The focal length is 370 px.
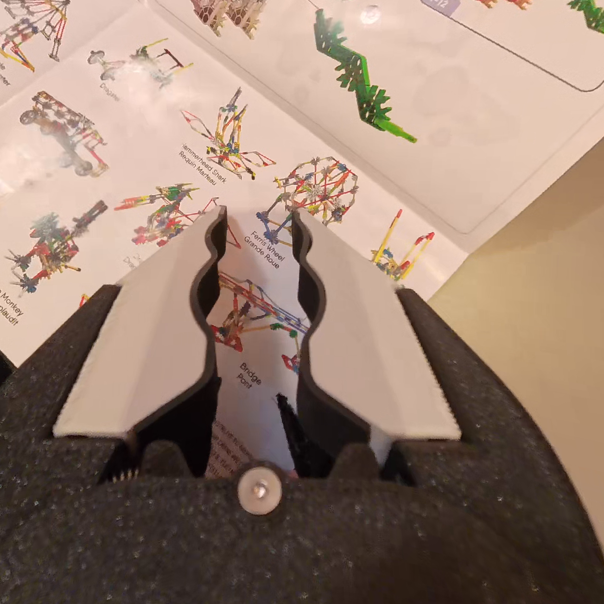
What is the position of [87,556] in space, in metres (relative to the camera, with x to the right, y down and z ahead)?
(-0.026, 0.030, 0.047)

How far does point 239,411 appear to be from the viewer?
0.477 ft

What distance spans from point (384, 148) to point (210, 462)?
0.138 metres

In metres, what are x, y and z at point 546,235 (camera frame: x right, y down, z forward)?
(0.087, -0.026, 0.143)

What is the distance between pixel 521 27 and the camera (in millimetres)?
132

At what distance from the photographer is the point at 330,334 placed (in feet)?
0.275

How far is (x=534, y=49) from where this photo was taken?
13.2 centimetres

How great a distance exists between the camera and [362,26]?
139 mm

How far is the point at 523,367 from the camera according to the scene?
0.488 ft

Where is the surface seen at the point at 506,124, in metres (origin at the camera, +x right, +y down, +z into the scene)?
(0.074, -0.067, 0.138)

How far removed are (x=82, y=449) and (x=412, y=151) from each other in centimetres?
14.1

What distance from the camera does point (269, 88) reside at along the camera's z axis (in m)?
0.149

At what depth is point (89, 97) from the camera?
0.152 metres

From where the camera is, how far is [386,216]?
0.149 m
